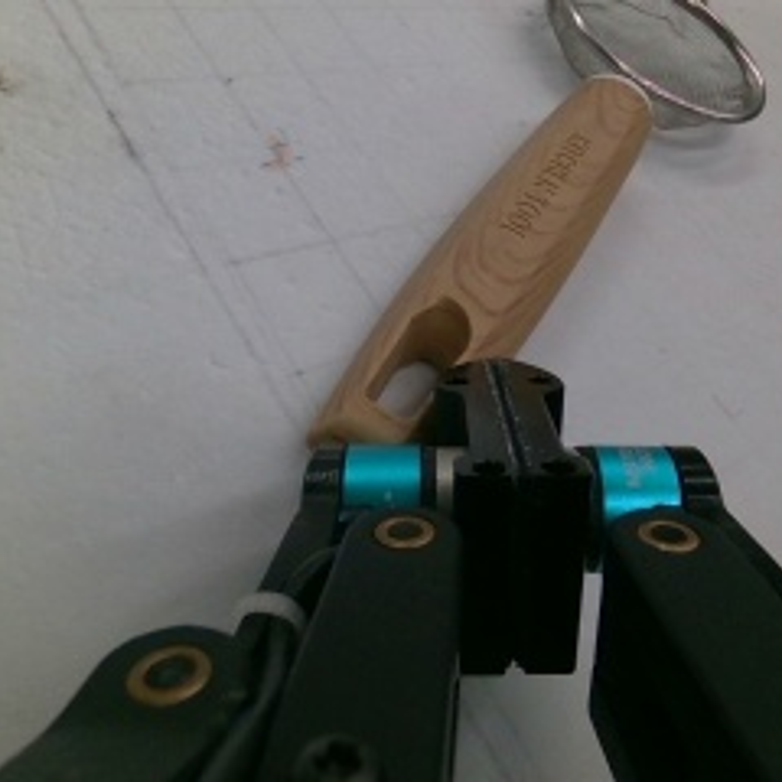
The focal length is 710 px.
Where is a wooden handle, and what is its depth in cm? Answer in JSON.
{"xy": [464, 314], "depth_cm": 10.3}
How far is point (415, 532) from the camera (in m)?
0.068
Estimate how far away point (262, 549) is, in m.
0.097
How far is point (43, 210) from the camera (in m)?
0.114
